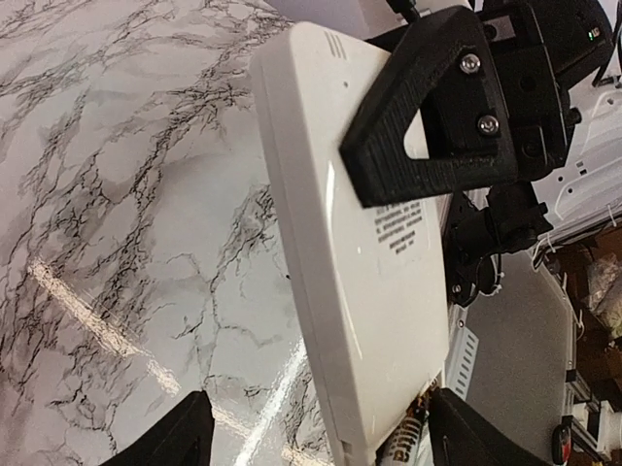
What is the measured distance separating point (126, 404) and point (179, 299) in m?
0.09

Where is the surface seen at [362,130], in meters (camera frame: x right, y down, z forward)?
(0.009, -0.022, 0.064)

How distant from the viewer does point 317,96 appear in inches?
2.37

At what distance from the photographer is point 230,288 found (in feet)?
0.87

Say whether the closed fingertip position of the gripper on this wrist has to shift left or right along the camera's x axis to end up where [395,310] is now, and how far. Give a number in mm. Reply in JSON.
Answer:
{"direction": "right", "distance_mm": 18}

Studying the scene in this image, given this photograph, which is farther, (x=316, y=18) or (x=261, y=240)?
(x=316, y=18)

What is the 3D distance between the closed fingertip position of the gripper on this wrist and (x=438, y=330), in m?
0.04

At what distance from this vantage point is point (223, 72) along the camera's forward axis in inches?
13.71

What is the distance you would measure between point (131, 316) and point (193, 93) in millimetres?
240

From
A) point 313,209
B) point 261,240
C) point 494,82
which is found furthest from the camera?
point 261,240

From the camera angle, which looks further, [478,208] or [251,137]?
[478,208]

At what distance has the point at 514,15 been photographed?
87mm

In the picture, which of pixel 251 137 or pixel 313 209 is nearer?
pixel 313 209

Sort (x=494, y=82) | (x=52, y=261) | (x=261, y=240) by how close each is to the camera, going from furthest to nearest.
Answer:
(x=261, y=240) → (x=52, y=261) → (x=494, y=82)

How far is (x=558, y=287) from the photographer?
0.64 meters

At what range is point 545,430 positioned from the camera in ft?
1.43

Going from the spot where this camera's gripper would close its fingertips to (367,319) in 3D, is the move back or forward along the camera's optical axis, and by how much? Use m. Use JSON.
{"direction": "back", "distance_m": 0.022}

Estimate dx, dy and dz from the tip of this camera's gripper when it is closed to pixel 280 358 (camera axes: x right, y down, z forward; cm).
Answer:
(-3.2, 4.7, 17.0)

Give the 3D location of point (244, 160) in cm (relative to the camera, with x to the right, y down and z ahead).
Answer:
(-7.3, -8.0, 31.9)

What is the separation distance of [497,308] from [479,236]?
5.65 inches

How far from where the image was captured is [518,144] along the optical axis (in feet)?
0.34

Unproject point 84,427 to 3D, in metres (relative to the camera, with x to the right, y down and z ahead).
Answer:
(-0.164, 0.132, 0.165)

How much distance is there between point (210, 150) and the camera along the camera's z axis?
0.30 metres

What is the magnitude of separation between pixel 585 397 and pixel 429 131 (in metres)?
0.85

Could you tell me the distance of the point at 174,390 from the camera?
0.21 meters

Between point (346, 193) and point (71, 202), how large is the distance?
0.26 metres
